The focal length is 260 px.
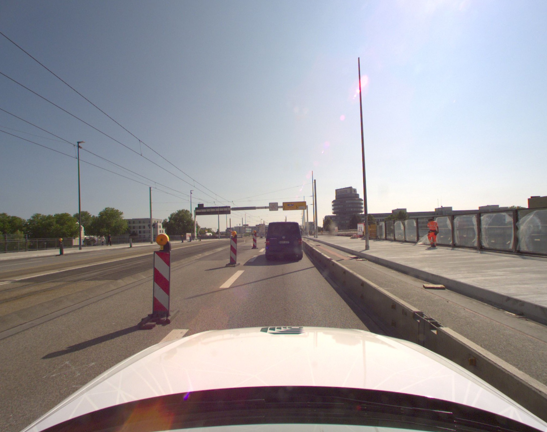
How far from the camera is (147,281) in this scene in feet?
25.8

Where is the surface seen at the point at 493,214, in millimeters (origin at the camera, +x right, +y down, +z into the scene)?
(10202, -70, 11942)

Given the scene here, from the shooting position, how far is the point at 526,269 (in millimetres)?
7188

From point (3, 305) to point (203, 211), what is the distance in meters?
63.1

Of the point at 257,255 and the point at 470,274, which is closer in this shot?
the point at 470,274

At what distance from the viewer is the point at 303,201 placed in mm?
64959

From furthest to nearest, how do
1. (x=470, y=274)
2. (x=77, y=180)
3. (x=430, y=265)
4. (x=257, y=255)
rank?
(x=77, y=180) → (x=257, y=255) → (x=430, y=265) → (x=470, y=274)

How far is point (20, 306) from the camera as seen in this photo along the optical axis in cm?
490

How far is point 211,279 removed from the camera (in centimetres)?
822

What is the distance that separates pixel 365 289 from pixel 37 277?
31.7 ft

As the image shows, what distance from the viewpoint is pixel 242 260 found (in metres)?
13.2

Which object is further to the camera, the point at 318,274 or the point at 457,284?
the point at 318,274

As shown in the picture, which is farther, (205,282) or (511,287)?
(205,282)

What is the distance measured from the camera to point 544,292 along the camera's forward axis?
4.97m

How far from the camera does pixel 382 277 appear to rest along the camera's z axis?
316 inches

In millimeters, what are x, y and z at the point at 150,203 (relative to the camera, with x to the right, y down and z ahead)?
(-21249, -2071, 45887)

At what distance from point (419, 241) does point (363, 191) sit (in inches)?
238

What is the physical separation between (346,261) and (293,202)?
53574 mm

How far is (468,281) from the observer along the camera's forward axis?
6296 mm

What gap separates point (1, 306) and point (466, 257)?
44.8ft

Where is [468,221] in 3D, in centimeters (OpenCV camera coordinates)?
(1128, 30, 1494)

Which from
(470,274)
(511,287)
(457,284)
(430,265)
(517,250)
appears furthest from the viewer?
(517,250)

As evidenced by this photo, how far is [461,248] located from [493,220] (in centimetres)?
201
